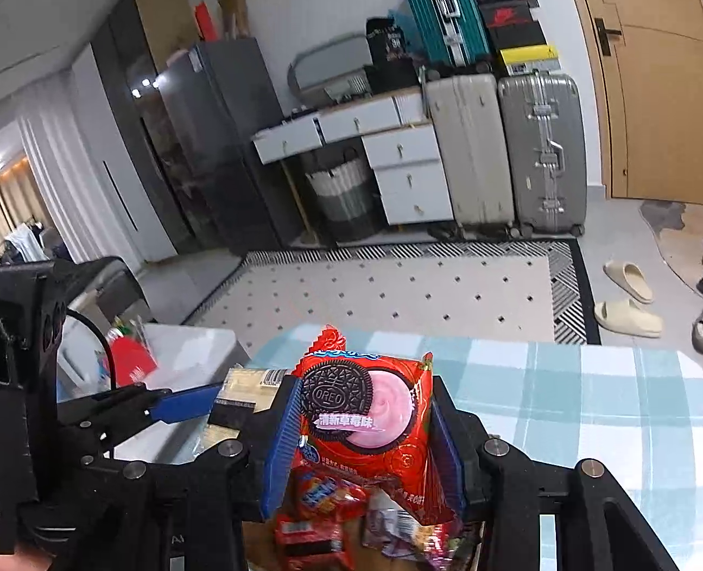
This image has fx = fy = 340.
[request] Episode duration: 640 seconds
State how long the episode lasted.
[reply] The episode lasted 640 seconds.
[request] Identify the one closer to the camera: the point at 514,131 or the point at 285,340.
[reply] point at 285,340
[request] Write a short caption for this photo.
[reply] A gripper holds a packaged snack above a checked tablecloth in a room with stacked suitcases.
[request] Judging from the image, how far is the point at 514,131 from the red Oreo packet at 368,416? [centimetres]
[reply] 158
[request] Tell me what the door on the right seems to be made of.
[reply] The door appears to be made of wood.
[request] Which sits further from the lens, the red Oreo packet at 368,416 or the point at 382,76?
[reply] point at 382,76
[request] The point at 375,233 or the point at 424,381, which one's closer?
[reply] point at 424,381
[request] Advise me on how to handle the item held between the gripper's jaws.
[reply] Grip gently to avoid crushing it.
